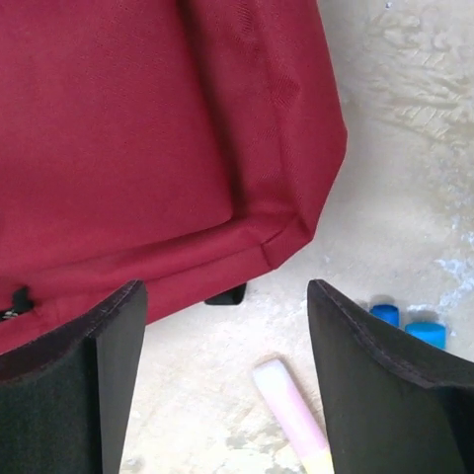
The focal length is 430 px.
Input: how far do the fingers have to go forward to get to the bag at (x=82, y=147)
Reply in plain English.
Output: Along the tool axis, the bag at (x=82, y=147) sits beyond the tool tip by 66 mm.
Input: how far do the fingers have to go forward to get to the pink pen at (x=274, y=380)
Reply in plain English.
Output: Along the tool axis, the pink pen at (x=274, y=380) sits beyond the tool tip by 34 mm.
Input: how far do the fingers have to go forward to get to the blue cap at (x=428, y=328)
Reply in plain English.
Output: Along the tool axis, the blue cap at (x=428, y=328) sits beyond the tool tip by 49 mm.
Input: What lateral correction lines the TCP up with the bag at (x=82, y=147)? Reply in plain English.
Output: With respect to the gripper tips, the lateral displacement of the bag at (x=82, y=147) is 62 mm to the left.
Input: How far apart sideways are the gripper tips and the pink pen at (x=274, y=380), and in what direction? Reply in plain English.
Output: To line the gripper up with the pink pen at (x=274, y=380), it needs to move 32 mm to the right.
